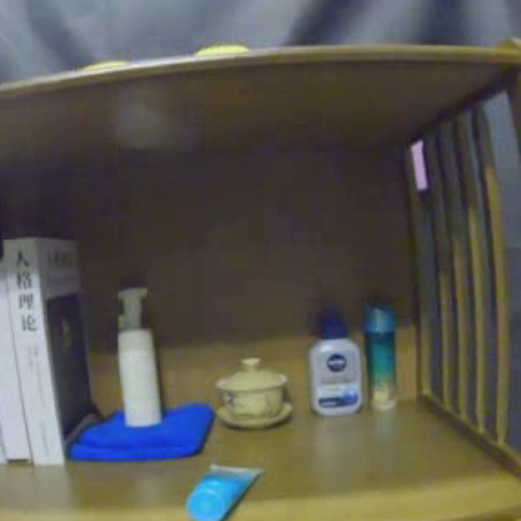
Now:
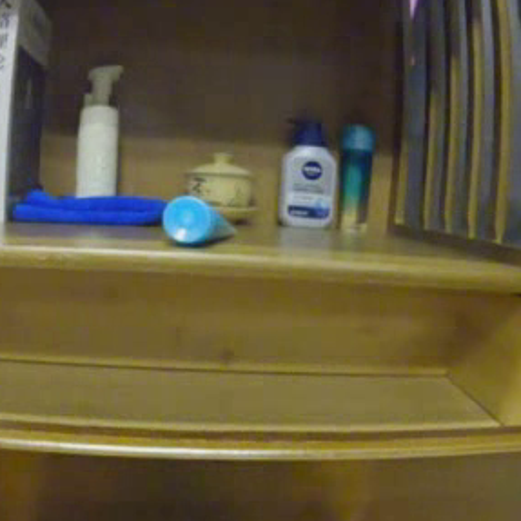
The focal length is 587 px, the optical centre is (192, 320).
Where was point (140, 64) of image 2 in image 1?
[166, 271]
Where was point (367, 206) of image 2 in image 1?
[395, 380]
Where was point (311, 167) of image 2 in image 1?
[335, 360]
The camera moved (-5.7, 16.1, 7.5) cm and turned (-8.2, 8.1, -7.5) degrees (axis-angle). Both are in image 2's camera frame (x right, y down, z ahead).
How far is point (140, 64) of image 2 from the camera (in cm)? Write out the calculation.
Match in image 1: (166, 271)
Lens distortion: too large to triangulate
Depth by eye ≈ 60.7 cm
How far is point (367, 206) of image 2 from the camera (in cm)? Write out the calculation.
Match in image 1: (395, 380)
Lens distortion: too large to triangulate
Depth by eye ≈ 64.5 cm
